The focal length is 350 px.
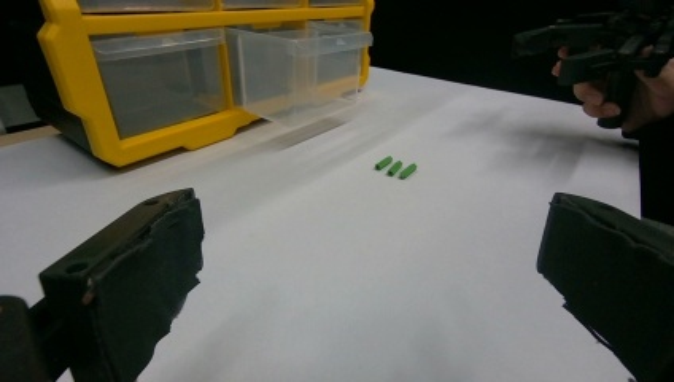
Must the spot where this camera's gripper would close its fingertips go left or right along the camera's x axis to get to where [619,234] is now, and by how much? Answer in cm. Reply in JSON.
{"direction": "right", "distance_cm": 4.7}

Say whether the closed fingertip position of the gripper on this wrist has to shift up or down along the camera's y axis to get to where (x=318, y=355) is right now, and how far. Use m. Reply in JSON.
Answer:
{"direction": "down", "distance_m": 0.070}

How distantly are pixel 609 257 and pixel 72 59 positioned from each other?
31.7cm

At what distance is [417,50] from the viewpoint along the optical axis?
0.71 meters

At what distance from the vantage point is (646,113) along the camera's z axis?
0.37 m

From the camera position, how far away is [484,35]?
2.091 ft

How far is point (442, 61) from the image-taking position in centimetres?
69.1

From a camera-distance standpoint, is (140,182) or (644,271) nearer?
(644,271)

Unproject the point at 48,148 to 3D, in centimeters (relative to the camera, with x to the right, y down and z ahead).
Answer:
(-27.8, -4.1, 33.0)

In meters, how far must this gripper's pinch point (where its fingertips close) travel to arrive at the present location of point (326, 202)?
0.16

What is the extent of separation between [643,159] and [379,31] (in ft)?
1.79

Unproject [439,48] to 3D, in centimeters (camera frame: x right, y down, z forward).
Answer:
(20.5, -28.6, 68.9)

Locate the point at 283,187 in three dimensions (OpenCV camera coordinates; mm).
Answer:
(-45, -4, 290)

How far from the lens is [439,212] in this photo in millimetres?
268

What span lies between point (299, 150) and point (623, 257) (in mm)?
305

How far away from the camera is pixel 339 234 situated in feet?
0.79

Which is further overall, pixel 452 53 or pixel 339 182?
pixel 452 53

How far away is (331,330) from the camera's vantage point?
17.4cm

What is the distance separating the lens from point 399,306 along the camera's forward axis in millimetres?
189

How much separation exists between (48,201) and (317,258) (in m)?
0.21

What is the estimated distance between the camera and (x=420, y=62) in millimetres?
718

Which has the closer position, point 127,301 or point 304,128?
point 127,301

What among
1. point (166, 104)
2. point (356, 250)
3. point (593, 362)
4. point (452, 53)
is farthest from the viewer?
point (452, 53)

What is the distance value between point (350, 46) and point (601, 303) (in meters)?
0.32

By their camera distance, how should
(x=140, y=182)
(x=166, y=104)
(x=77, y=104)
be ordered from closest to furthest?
1. (x=77, y=104)
2. (x=140, y=182)
3. (x=166, y=104)

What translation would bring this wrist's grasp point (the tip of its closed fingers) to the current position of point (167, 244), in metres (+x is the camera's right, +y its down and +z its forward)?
(-0.047, 0.004, -0.037)

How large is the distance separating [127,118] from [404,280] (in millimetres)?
264
